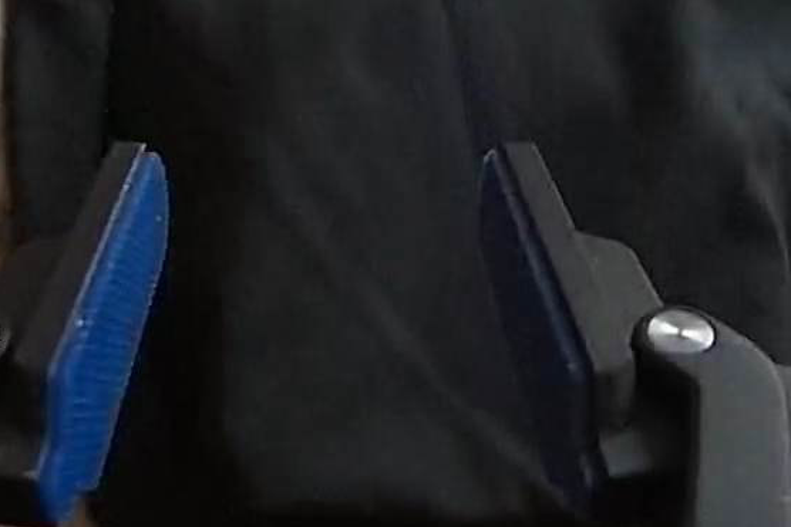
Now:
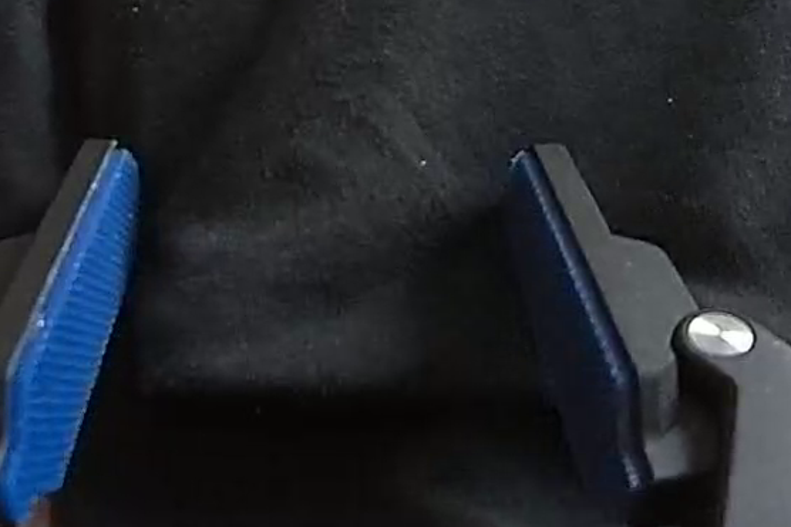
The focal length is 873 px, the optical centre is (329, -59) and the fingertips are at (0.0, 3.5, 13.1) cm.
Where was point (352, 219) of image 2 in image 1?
[343, 376]
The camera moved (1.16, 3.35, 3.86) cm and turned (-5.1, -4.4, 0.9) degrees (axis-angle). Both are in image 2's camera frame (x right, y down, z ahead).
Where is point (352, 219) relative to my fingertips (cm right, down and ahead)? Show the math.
Same point in image 1: (343, 376)
Lens distortion: too large to triangulate
Estimated depth ~ 11.0 cm
Right of the camera = (x - centre x) * depth / focal length = (352 - 329) * 11.0 / 873 = 0.3 cm
Down from the camera = (y - centre y) * depth / focal length = (219 - (-59)) * 11.0 / 873 = 3.5 cm
From the fingertips = (right, down, depth) - fingertips = (0.3, 3.5, 11.0) - (0.0, 3.5, 13.1) = (0.3, 0.0, -2.1) cm
Between the fingers? yes
